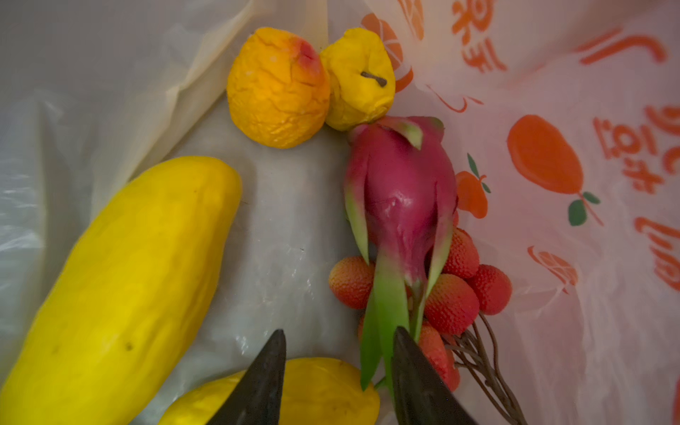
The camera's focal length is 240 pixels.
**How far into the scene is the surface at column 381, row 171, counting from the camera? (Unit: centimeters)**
13.8 cm

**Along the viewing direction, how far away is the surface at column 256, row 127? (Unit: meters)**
0.133 m

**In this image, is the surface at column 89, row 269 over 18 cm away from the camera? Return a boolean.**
false

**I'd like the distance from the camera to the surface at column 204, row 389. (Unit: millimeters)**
116 mm

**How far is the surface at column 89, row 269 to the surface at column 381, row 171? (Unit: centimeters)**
13.3 cm

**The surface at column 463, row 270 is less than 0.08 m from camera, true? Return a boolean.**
false

